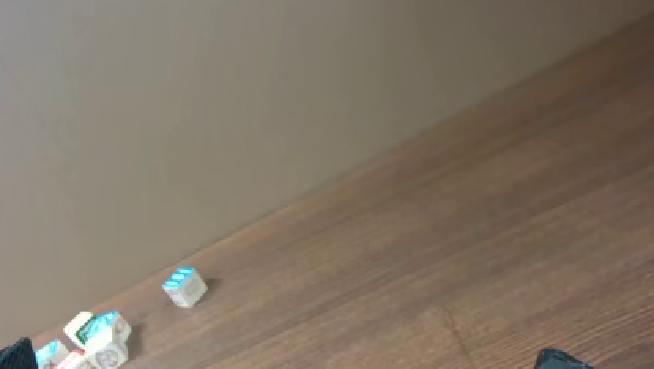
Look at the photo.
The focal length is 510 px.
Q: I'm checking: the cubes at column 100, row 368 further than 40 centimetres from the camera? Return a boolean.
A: true
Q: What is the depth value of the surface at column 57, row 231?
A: about 60.8 centimetres
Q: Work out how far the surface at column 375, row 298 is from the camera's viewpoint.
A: about 41.0 centimetres
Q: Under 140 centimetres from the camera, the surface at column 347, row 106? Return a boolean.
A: true
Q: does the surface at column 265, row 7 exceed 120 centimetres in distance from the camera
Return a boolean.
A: false
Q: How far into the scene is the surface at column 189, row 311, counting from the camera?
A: about 52.3 centimetres
